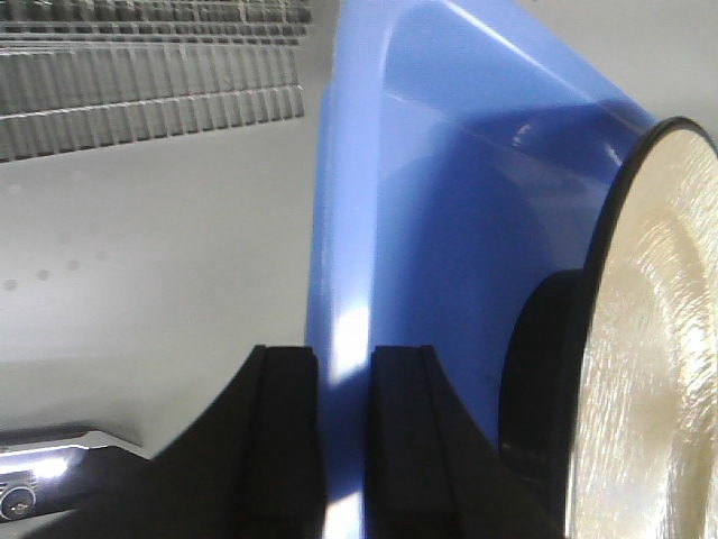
larger camera distance the point at 581,395 or the point at 327,310 = point at 581,395
depth order the point at 452,37 vs the point at 182,301 - farther = point at 182,301
the point at 95,510 z-depth (centimeters) = 6.5
